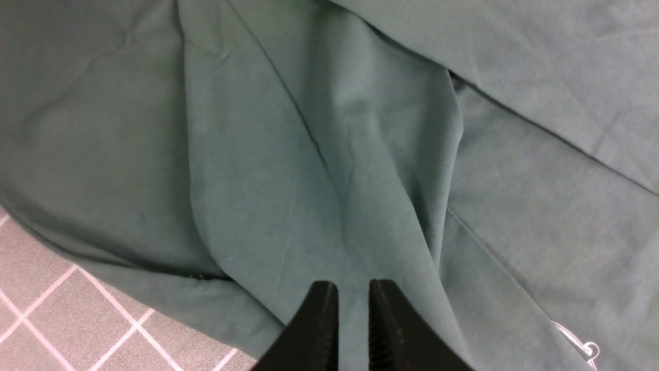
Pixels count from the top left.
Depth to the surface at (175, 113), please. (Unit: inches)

~10.7 inches

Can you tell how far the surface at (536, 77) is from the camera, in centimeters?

~27.5 centimeters

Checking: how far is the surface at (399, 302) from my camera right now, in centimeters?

~10.1 centimeters

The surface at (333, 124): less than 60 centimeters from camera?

Yes

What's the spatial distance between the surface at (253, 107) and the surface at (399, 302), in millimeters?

~196 millimeters

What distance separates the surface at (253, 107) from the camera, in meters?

~0.271 meters

